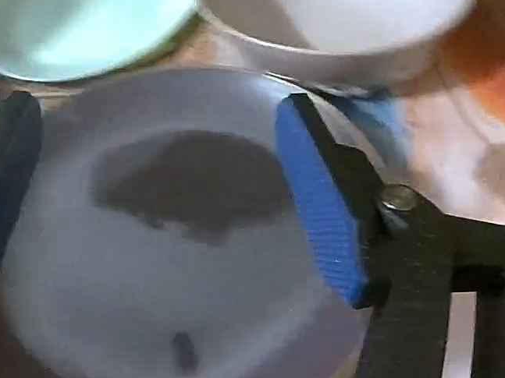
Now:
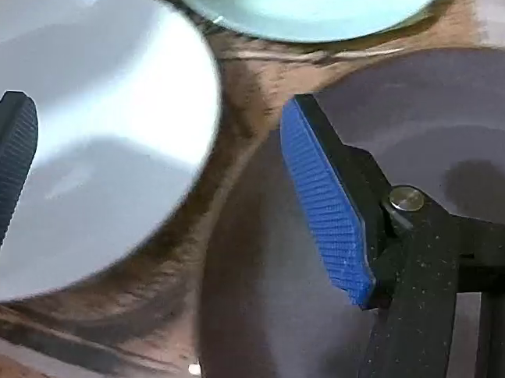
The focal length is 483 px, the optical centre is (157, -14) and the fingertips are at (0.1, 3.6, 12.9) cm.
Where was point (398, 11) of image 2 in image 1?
[146, 46]
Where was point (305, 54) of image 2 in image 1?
[72, 90]
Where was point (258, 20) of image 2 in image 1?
[40, 68]
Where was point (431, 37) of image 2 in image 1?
[169, 63]
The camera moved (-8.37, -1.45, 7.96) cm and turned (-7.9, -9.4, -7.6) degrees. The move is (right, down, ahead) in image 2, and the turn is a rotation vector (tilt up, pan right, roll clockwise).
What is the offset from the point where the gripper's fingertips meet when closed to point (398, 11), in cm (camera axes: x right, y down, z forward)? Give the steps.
Same point in image 1: (146, 46)
Lens distortion: too large to triangulate
Estimated depth: about 21.9 cm
Right of the camera: about 12.0 cm
Down from the camera: about 1.2 cm
Offset = (right, down, depth) - fingertips = (12.0, 1.2, 21.9) - (0.1, 3.6, 12.9) = (11.9, -2.4, 9.0) cm
If I closed now, would that point be between the fingertips? no
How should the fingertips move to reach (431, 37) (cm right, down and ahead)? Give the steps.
Same point in image 1: (169, 63)
Lens distortion: too large to triangulate
Estimated depth: about 21.1 cm
Right of the camera: about 13.6 cm
Down from the camera: about 2.5 cm
Offset = (right, down, depth) - fingertips = (13.6, 2.5, 21.1) - (0.1, 3.6, 12.9) = (13.5, -1.1, 8.2) cm
If I closed now, would that point be between the fingertips? no
